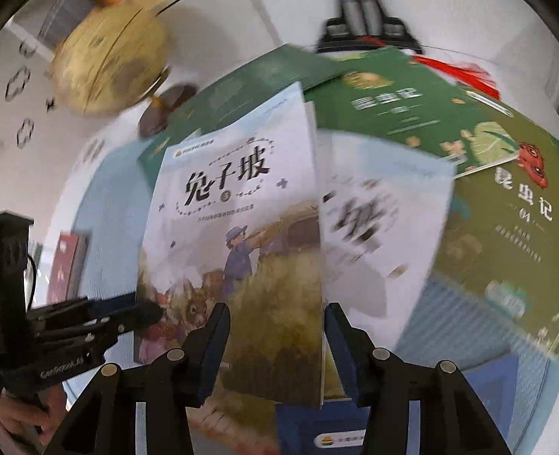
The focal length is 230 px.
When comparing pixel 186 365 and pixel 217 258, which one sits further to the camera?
pixel 217 258

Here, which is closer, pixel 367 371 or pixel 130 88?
pixel 367 371

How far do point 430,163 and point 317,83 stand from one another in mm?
139

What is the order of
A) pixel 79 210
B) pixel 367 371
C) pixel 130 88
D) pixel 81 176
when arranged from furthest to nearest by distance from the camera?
pixel 81 176 → pixel 79 210 → pixel 130 88 → pixel 367 371

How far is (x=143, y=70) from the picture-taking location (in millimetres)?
240

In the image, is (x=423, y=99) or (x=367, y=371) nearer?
(x=367, y=371)

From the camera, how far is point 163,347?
0.153m

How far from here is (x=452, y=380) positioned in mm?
46

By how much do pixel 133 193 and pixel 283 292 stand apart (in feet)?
0.826

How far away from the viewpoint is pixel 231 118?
222 mm

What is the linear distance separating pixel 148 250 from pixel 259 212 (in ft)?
0.388

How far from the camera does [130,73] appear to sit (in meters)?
0.224

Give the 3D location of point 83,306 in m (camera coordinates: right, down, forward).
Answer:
(-0.163, 0.061, 0.134)

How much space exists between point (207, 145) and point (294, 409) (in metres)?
0.234

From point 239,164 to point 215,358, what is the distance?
0.490 ft

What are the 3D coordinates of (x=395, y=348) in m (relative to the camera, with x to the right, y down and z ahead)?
(0.064, 0.064, 0.103)

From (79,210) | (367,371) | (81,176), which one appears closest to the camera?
(367,371)

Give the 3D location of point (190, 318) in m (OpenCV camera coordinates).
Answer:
(-0.065, 0.066, 0.153)

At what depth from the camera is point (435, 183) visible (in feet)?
0.407

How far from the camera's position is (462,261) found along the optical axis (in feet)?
0.344

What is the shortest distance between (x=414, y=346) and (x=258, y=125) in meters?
0.204

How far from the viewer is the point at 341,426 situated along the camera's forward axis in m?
0.095

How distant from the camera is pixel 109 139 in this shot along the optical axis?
45.8 cm
